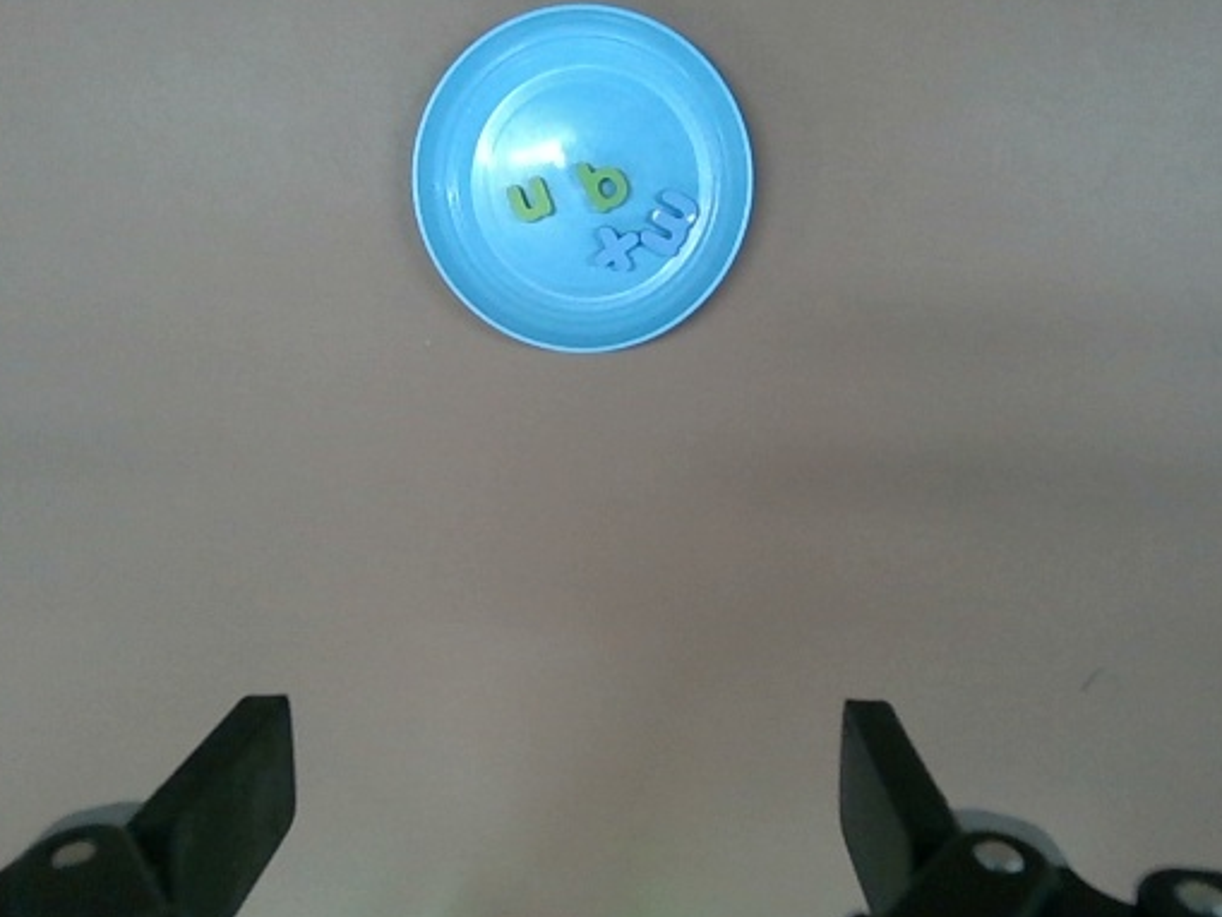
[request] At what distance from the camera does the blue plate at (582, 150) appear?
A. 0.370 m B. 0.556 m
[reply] B.
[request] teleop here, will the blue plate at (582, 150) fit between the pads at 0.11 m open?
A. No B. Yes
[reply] A.
